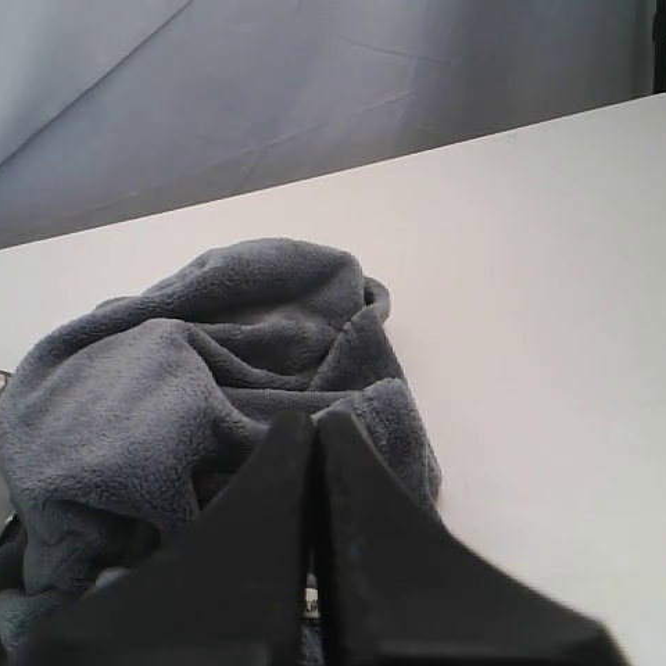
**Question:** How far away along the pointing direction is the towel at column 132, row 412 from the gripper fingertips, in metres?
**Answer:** ~0.100m

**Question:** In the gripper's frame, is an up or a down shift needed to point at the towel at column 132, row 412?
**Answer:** down

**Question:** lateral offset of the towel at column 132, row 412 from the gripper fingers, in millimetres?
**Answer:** left by 58mm

